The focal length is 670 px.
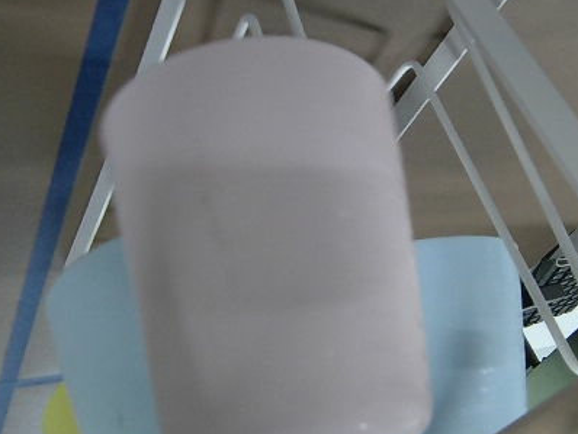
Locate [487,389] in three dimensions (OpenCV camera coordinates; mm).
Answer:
(70, 61, 236)

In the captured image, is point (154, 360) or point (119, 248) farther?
point (119, 248)

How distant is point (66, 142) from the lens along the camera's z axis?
27.1cm

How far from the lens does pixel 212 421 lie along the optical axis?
0.13 metres

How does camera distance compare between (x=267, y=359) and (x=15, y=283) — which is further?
(x=15, y=283)

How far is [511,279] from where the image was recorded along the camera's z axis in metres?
0.26

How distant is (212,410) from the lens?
126mm

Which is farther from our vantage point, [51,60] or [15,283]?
[15,283]

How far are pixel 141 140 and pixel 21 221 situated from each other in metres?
0.18

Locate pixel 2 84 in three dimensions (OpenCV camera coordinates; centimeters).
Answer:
(-9.9, -4.6, 23.8)

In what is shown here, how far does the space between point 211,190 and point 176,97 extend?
0.02 meters

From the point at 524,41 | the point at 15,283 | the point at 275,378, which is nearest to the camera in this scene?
the point at 275,378

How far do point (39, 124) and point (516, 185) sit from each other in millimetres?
298

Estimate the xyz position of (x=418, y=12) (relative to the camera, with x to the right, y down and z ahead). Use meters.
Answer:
(0.052, -0.083, 0.265)

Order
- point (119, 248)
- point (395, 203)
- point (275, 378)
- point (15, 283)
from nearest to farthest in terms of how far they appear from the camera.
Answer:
point (275, 378) → point (395, 203) → point (119, 248) → point (15, 283)

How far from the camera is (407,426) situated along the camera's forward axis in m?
0.14

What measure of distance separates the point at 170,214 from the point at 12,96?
13.9cm

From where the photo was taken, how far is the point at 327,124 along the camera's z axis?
0.444ft

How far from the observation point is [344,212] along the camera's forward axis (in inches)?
5.24

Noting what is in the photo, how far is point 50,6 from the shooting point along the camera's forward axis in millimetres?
219

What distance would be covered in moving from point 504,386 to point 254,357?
0.15m

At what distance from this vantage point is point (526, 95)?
170mm

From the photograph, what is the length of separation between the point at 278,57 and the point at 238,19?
11.5 cm
